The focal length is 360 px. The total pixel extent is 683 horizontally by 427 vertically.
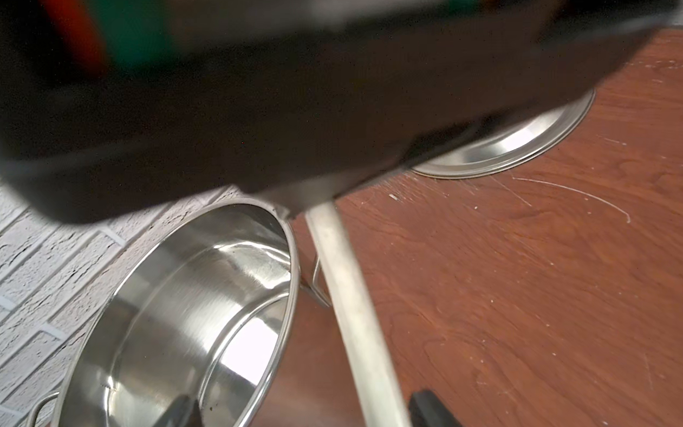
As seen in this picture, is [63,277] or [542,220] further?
[63,277]

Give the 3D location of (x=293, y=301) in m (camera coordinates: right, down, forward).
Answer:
(-0.033, 0.055, 0.247)

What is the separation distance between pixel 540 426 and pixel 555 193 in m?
0.208

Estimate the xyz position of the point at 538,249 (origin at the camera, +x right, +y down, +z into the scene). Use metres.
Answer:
(0.185, 0.031, 0.369)

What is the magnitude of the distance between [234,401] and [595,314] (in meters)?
0.358

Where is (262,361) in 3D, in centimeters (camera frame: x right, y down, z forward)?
(-9.4, 16.0, 42.4)

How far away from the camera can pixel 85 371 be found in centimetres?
33.5

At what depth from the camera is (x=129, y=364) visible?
375 mm

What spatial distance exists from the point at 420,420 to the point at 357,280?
3.4 centimetres

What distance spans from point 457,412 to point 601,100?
1.173 ft

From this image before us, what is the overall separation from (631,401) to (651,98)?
0.975 feet

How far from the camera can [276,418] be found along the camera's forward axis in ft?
0.754

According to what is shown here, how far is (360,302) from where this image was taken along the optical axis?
0.086 meters

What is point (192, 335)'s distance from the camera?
428mm

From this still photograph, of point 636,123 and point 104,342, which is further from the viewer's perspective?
point 636,123

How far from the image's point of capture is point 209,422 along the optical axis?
40.9 cm

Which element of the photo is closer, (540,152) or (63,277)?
(540,152)

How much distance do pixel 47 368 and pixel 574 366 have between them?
72.7 cm

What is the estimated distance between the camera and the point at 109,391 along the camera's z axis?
34.8 cm

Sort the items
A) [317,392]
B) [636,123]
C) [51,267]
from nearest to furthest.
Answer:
[317,392], [636,123], [51,267]

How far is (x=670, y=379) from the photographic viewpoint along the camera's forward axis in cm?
27.7

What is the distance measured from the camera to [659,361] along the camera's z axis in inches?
11.19

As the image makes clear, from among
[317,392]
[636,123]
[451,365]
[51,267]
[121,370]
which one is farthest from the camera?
[51,267]
